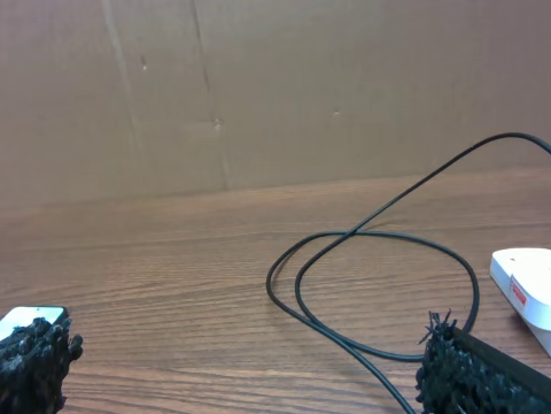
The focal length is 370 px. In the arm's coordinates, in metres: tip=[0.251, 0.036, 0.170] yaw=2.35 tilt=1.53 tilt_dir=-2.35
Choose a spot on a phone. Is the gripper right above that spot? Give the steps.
Phone: pixel (18, 317)
Spot straight below the gripper: below the image
Error right in the image ~ -0.287 m
Error up in the image ~ 0.236 m
Image right, in the arm's axes = (cos(yaw), sin(yaw)) = (cos(2.35), sin(2.35)) = (-0.703, 0.711)
Image up, in the arm's axes = (-sin(yaw), cos(yaw)) = (-0.711, -0.703)
Move = error right * image right + error up * image up = -0.287 * (-0.703, 0.711) + 0.236 * (-0.711, -0.703) = (0.034, -0.370) m
Target = tip + move = (0.251, 0.036) + (0.034, -0.370) = (0.285, -0.334) m
Length of the move = sqrt(0.034**2 + (-0.370)**2) = 0.372 m
Lined up (within 0.02 m)? 0.372 >= 0.02, so no
